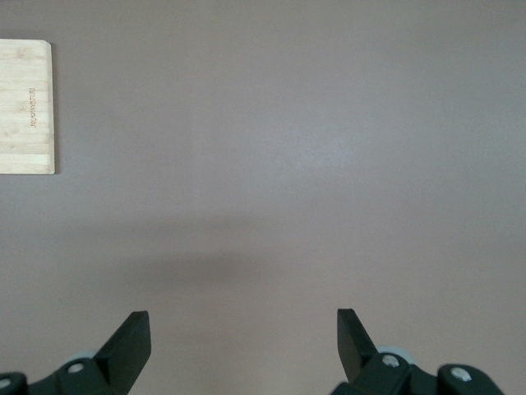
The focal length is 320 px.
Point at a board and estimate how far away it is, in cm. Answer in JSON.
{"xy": [26, 76], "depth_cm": 56.8}
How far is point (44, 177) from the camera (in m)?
0.60
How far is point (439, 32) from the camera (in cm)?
58.8
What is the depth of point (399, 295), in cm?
61.8
